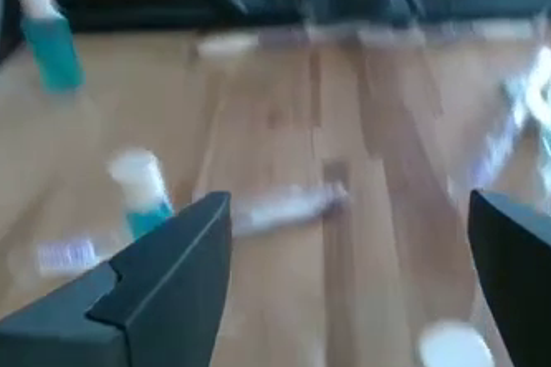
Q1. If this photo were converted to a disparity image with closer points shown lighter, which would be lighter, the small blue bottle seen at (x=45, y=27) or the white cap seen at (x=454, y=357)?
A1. the white cap

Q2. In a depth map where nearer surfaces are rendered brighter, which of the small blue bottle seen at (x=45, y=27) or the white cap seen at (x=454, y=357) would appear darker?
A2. the small blue bottle

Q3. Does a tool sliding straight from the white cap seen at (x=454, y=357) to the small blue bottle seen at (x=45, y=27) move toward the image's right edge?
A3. no

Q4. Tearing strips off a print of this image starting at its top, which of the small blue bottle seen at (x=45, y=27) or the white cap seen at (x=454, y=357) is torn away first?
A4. the small blue bottle

